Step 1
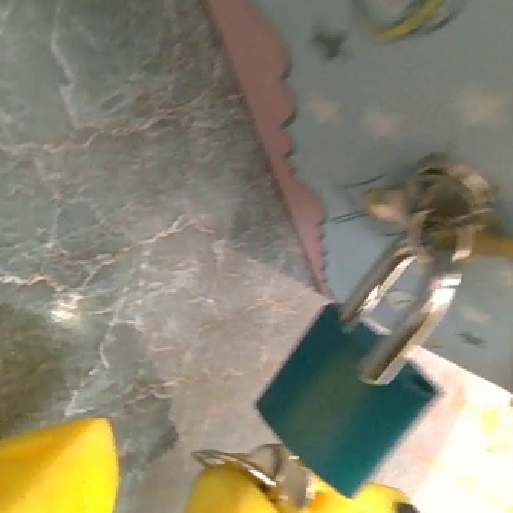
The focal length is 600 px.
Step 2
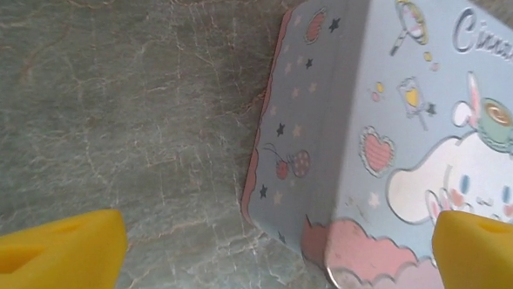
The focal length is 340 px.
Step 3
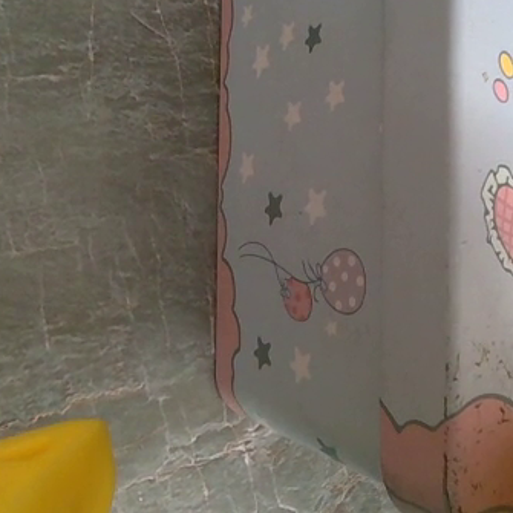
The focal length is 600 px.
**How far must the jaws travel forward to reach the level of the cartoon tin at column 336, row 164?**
27 mm

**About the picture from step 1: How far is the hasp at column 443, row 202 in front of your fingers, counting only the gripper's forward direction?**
15 mm

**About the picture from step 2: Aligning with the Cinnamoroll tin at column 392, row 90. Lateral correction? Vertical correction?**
right by 43 mm and up by 18 mm

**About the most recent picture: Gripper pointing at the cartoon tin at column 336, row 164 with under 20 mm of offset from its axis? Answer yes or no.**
no

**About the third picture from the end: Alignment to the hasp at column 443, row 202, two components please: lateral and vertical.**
right by 18 mm and up by 36 mm

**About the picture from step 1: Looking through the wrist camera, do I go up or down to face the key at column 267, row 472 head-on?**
down

